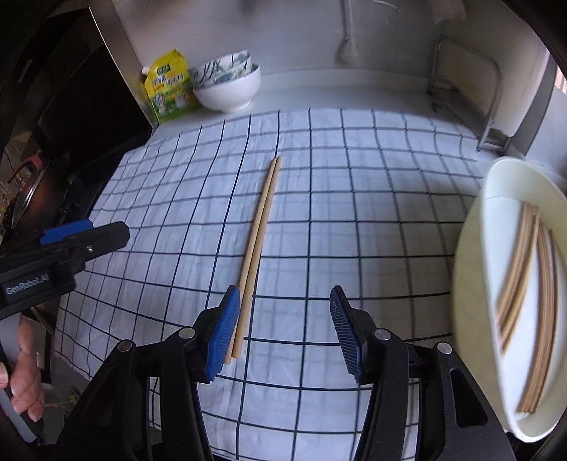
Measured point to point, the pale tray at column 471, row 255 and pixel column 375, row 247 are 3.7 inches apart.
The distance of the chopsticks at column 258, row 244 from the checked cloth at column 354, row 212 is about 4.0 inches.
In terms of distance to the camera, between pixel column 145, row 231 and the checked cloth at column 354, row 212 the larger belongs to pixel column 145, row 231.
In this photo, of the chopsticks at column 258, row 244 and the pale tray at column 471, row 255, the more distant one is the chopsticks.
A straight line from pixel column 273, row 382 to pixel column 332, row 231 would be 5.9 inches long.
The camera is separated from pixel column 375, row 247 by 7.7 inches.
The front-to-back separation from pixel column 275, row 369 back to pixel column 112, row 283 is 2.7 inches.
